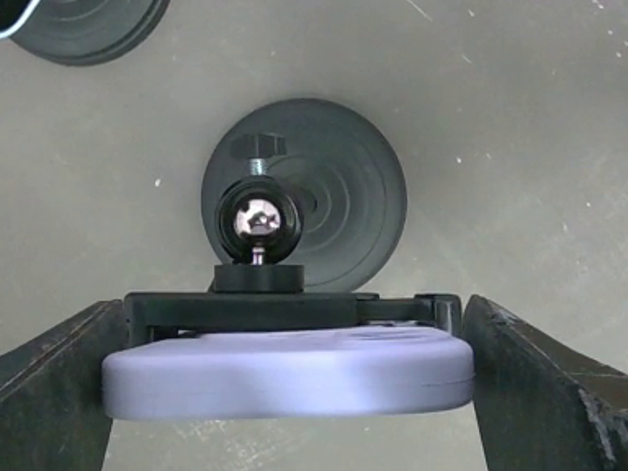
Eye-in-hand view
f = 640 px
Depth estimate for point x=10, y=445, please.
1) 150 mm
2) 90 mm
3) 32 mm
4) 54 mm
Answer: 2)
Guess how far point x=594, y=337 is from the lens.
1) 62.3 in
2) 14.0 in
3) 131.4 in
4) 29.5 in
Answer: 2)
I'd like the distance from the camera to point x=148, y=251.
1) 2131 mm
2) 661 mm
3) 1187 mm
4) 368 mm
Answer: 4)
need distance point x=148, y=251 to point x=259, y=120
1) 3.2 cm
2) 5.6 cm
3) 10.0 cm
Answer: 3)
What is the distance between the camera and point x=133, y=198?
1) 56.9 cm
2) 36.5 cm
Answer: 2)
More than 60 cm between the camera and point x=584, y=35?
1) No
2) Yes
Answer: 1)
